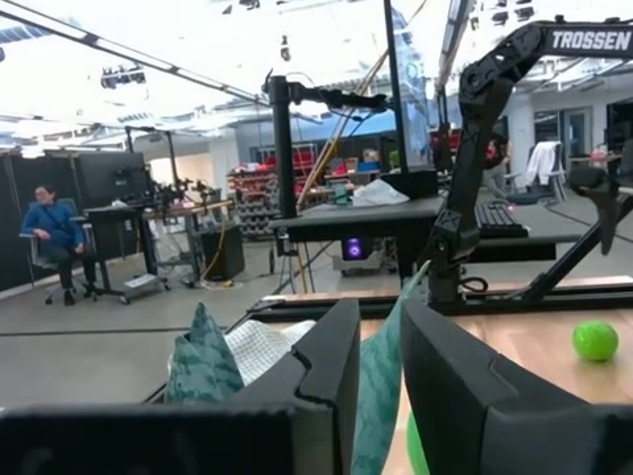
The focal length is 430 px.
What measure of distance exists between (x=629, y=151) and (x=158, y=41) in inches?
181.55

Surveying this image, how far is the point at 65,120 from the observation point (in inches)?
187.69

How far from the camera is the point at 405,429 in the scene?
0.401 m

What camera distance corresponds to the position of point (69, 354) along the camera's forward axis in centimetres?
278.9

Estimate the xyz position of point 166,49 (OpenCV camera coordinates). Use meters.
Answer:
(-1.476, -1.862, 4.314)

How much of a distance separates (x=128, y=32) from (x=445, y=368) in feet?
15.745

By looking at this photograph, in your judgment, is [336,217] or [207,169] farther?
[207,169]

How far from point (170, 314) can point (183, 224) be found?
944 millimetres

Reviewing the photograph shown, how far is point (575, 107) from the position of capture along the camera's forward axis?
3.914m

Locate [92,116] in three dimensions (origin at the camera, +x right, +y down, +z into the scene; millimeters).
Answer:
(-2427, -1314, 4781)

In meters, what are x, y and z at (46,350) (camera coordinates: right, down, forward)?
(-1.789, 0.751, 2.917)

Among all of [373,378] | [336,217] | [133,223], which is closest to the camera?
[373,378]

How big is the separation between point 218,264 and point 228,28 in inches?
91.05

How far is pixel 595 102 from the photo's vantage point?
3880 millimetres

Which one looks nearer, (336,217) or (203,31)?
(336,217)

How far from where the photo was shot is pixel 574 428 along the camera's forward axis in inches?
1.47

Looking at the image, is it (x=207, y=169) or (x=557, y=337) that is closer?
(x=557, y=337)

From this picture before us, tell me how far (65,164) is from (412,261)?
14.813 ft

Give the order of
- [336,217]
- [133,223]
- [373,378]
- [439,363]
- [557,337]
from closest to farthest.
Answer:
[439,363]
[373,378]
[557,337]
[336,217]
[133,223]

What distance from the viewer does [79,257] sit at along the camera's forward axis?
155.59 inches

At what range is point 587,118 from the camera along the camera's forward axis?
154.19 inches

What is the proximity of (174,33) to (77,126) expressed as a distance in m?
1.560

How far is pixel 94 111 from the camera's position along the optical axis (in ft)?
15.579
